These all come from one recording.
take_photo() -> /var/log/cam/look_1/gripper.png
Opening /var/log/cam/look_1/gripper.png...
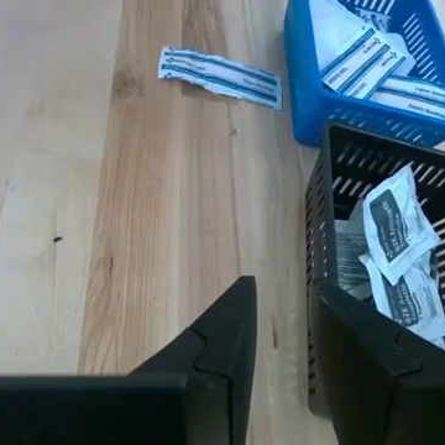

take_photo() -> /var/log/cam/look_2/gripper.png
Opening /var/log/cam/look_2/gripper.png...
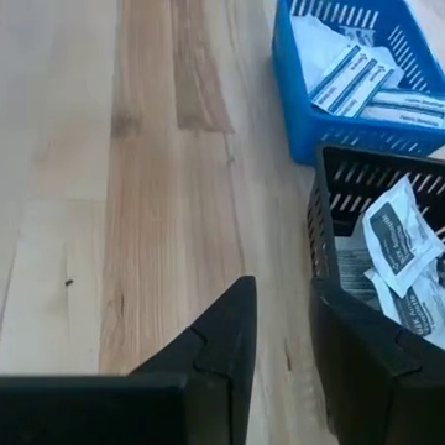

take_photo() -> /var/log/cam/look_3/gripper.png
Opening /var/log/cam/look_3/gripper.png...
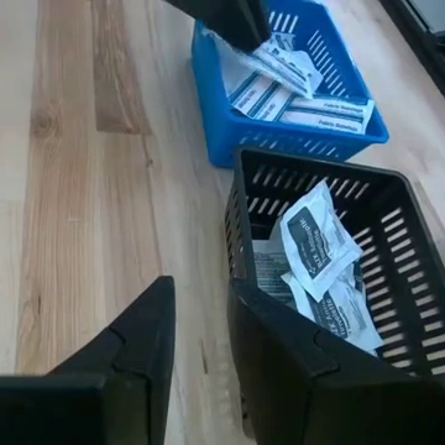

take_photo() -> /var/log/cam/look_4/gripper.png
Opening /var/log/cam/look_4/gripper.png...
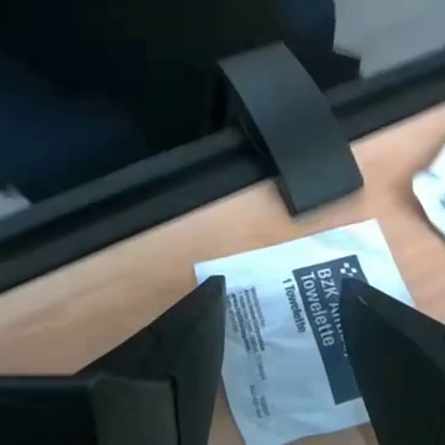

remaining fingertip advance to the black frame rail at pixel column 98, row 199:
1.6 centimeters
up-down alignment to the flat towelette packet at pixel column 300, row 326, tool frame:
1.0 centimeters down
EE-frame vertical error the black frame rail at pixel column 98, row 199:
2.2 centimeters up
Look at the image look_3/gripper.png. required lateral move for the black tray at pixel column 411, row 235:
Right
